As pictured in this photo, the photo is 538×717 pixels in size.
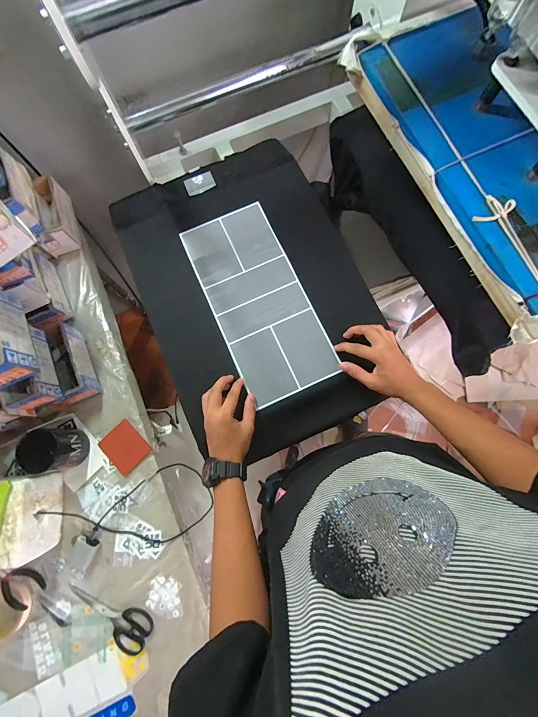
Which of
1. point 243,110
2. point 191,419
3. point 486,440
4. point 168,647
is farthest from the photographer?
point 243,110

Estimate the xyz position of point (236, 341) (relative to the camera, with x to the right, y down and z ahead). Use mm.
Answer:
(-60, -32, 565)

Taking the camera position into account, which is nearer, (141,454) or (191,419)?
(191,419)

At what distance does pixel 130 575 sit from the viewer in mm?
603

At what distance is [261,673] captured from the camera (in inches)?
10.19

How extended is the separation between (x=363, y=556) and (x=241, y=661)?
5.99 inches

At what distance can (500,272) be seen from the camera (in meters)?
0.460

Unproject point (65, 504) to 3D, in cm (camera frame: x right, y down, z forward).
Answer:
(-41.8, 30.0, 62.7)

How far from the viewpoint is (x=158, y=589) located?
1.949 ft

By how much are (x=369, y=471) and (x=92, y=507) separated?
0.589 metres

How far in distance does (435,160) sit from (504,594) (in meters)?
0.570

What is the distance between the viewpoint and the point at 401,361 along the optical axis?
0.500 meters

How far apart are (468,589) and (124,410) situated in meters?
0.655

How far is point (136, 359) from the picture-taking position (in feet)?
4.713

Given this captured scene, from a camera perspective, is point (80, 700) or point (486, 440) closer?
point (486, 440)

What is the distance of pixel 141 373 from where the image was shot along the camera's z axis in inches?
56.93

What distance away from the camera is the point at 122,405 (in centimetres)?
67.5

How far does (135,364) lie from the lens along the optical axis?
1.436 m

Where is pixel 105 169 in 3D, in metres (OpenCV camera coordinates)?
(-0.437, -0.504, 0.814)

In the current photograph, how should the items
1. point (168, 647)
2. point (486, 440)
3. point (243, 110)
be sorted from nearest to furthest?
1. point (486, 440)
2. point (168, 647)
3. point (243, 110)

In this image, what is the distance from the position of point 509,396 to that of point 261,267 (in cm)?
143.7

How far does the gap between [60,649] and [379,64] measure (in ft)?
4.029
